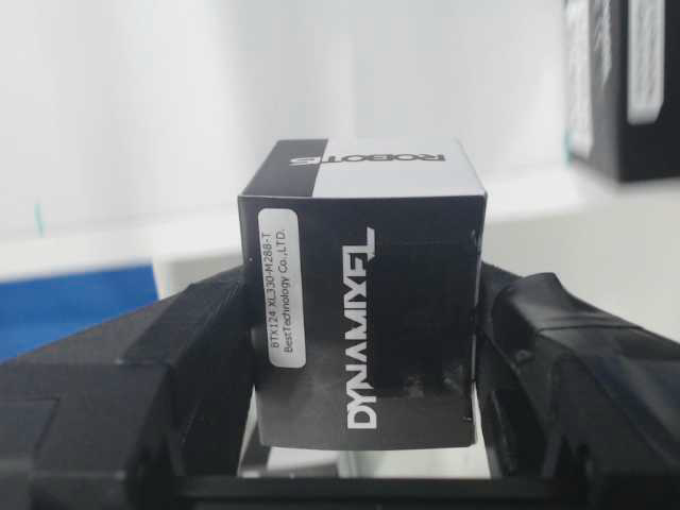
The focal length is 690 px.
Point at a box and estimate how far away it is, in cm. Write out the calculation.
Location: (363, 299)
Edges: (249, 294), (477, 296)
Apparent size = sqrt((477 - 249)**2 + (296 - 294)**2) = 228 px
Physical size ~ 4.4 cm
Depth = focal length * physical size / apparent size = 690 * 4.4 / 228 = 13.3 cm
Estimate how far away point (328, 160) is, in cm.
15.1
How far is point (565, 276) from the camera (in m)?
0.327
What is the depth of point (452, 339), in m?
0.136
